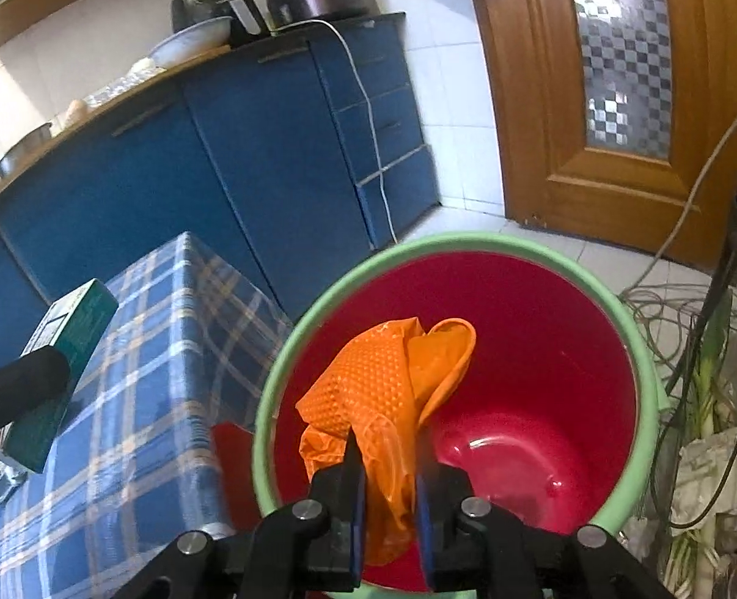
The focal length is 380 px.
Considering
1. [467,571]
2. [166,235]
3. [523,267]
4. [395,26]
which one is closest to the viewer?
[467,571]

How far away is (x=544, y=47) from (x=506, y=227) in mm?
649

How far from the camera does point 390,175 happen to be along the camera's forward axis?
3.948 feet

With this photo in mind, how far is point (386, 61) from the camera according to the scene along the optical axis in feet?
3.42

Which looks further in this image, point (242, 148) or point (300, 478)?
point (242, 148)

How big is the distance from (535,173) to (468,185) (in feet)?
1.05

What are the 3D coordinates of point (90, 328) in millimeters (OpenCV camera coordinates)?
(-120, 9, 130)

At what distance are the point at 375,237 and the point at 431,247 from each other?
3.195ft

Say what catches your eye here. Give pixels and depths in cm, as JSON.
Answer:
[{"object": "orange glove", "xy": [385, 376], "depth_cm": 11.7}]

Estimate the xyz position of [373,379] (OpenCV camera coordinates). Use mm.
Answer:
(2, 25, 117)

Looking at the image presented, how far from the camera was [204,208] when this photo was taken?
2.568 ft

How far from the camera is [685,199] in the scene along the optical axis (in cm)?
75.3

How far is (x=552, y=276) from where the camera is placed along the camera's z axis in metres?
0.23

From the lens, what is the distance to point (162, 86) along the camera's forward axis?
0.61 m

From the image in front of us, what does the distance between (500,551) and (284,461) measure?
198 mm

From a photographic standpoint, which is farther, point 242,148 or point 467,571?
point 242,148

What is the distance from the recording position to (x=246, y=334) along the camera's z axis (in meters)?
0.49

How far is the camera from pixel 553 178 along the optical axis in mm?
1010
